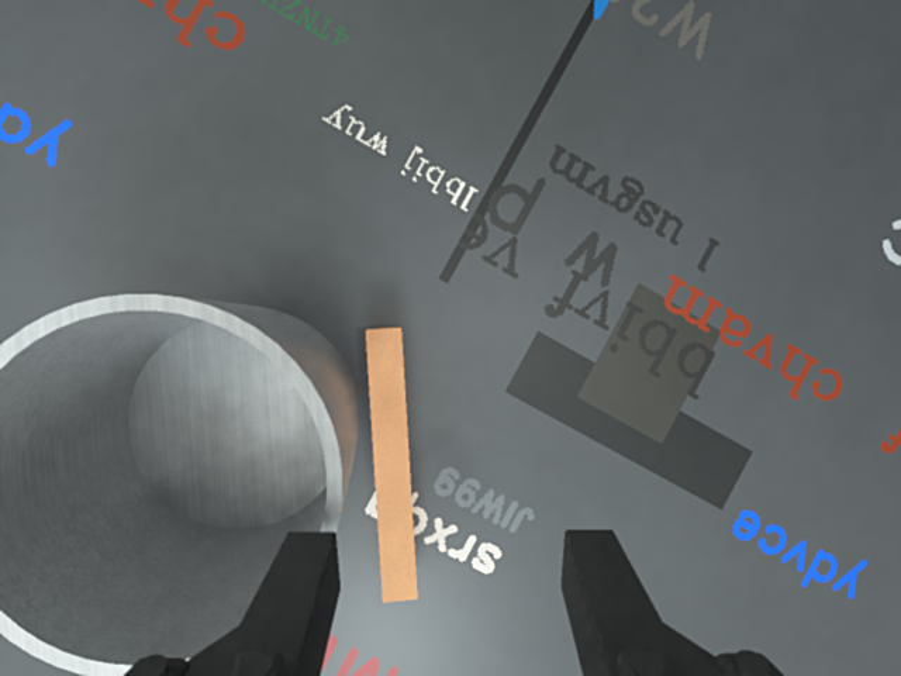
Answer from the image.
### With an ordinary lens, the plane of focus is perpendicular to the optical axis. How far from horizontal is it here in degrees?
about 6°

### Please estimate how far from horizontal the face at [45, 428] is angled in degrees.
about 90°

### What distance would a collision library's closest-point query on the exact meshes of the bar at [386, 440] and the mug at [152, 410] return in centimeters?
about 0.5 centimetres

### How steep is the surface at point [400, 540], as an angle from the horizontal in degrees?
about 0°

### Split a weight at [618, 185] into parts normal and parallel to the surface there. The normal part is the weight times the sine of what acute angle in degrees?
about 90°

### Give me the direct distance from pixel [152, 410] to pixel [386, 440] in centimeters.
about 8.3 centimetres

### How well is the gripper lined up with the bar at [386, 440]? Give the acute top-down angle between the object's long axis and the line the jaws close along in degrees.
about 87°

